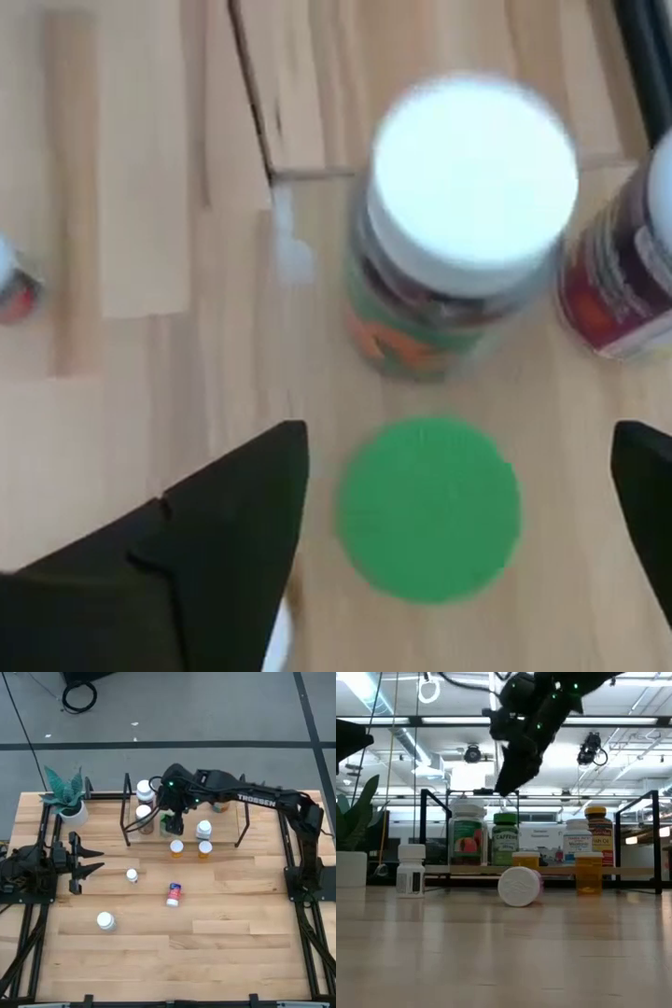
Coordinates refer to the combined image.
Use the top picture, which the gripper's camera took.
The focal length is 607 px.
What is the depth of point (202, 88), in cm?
31.5
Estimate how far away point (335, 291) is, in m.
0.249
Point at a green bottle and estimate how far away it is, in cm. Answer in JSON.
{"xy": [430, 508], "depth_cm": 14.0}
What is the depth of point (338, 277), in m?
0.251
